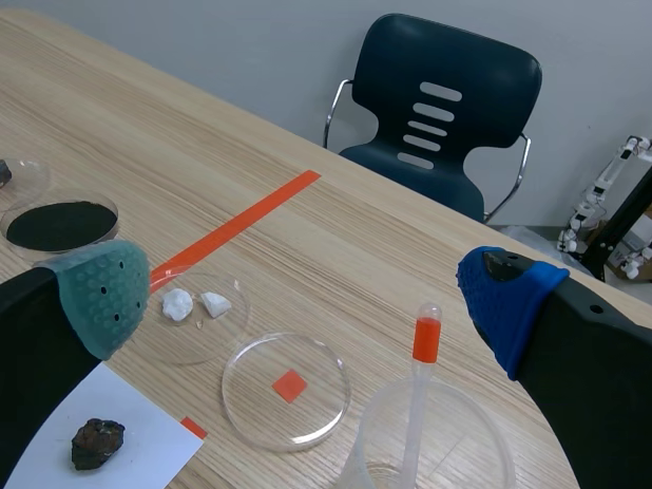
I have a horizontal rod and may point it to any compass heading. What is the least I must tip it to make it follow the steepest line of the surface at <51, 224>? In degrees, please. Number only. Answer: 1
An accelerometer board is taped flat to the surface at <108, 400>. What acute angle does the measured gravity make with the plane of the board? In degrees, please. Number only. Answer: 90
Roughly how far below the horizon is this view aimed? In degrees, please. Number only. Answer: 40
